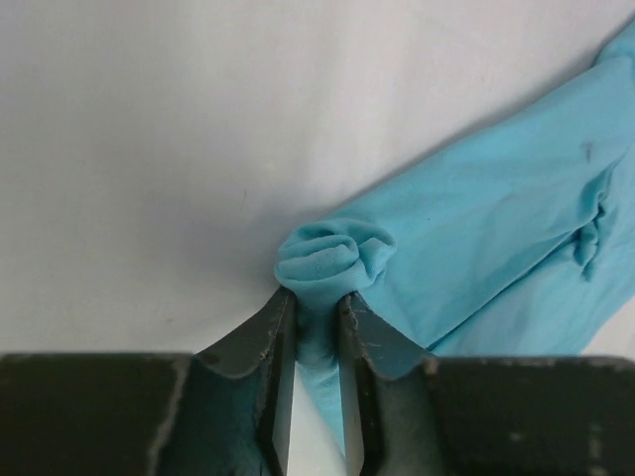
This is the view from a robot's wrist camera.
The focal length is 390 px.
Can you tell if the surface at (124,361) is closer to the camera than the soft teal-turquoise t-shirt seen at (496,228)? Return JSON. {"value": true}
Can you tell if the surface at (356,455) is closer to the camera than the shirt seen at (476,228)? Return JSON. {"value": true}
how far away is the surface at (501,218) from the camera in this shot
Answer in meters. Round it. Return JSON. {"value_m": 0.18}
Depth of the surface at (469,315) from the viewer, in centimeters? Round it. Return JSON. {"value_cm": 19}
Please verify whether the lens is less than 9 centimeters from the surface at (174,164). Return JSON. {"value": false}
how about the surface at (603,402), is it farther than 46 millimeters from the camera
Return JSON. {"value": false}
